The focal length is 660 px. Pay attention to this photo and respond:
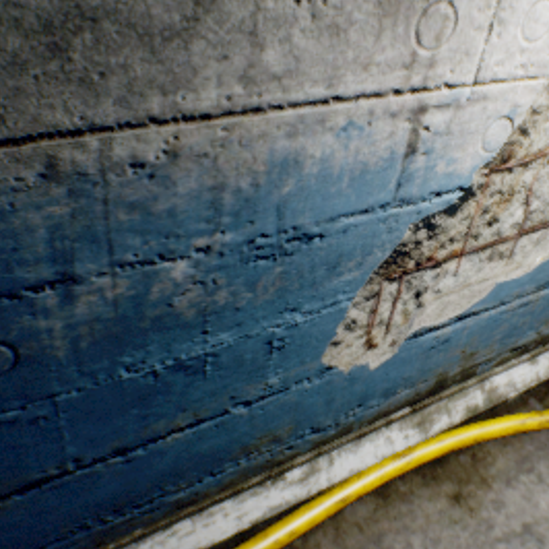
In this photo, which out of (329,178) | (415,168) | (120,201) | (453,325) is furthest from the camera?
(453,325)

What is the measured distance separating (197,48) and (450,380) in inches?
73.3

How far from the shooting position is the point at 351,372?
2200 millimetres

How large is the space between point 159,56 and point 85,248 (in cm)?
42

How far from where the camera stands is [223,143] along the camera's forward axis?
4.48 feet

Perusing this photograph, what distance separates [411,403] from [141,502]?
3.47 feet

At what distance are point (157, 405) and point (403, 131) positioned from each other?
3.13 ft

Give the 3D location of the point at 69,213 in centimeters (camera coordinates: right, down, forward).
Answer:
(-36, -11, 133)

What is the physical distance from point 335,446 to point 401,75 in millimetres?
1484

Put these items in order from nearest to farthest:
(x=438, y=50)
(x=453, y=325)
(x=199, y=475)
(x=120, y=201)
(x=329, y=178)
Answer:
(x=120, y=201)
(x=438, y=50)
(x=329, y=178)
(x=199, y=475)
(x=453, y=325)

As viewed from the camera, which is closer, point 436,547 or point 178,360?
point 178,360

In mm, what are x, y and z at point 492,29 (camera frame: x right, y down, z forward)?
(514, -576, 1470)

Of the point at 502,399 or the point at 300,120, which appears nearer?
the point at 300,120

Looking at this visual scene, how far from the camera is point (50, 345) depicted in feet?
5.01

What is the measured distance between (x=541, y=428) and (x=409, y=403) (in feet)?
2.16

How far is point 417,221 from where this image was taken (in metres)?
1.83

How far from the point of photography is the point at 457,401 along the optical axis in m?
2.70

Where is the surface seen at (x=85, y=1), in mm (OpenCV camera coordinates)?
(-274, -418, 1083)

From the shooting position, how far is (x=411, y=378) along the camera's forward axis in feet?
8.02

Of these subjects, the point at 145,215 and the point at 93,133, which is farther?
the point at 145,215

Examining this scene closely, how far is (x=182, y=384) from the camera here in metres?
1.82

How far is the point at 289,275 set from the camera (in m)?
1.73

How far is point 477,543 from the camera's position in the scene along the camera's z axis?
2.36 metres
